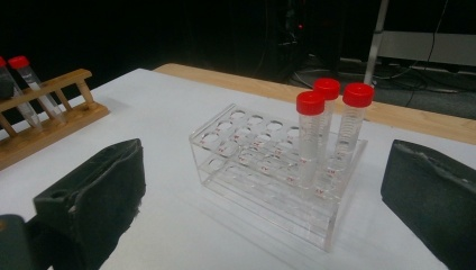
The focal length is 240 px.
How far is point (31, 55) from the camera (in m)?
0.94
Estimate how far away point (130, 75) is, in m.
0.62
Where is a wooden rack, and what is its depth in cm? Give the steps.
Location: (27, 141)
Opposite edges: (29, 89), (55, 141)
Size in the image = √((55 - 29)² + (141 - 89)²) = 58 px
True size ≈ 8.7 cm
Depth = focal length · true size / size in the image = 240 · 8.7 / 58 = 36.0 cm
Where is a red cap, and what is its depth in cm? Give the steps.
Location: (359, 91)
Opposite edges: (344, 91), (372, 98)
Size in the image = √((372 - 344)² + (98 - 91)²) = 29 px
True size ≈ 2.1 cm
Depth = focal length · true size / size in the image = 240 · 2.1 / 29 = 17.4 cm
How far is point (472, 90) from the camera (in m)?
1.49
